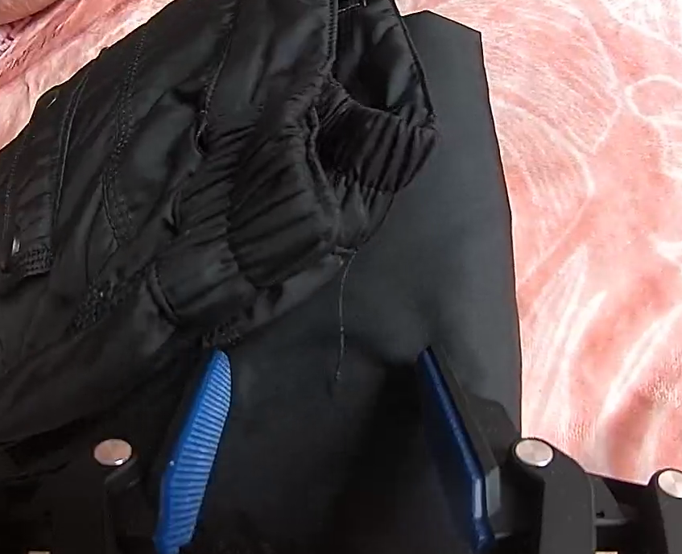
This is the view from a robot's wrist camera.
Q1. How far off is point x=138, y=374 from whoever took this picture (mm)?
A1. approximately 139 mm

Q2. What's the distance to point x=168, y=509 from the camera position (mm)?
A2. approximately 70 mm

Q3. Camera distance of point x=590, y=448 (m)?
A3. approximately 0.132 m

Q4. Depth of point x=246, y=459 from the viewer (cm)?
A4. approximately 14.3 cm

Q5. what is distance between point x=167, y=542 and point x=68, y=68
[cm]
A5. approximately 55.7 cm

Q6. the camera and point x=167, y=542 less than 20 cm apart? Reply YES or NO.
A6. YES

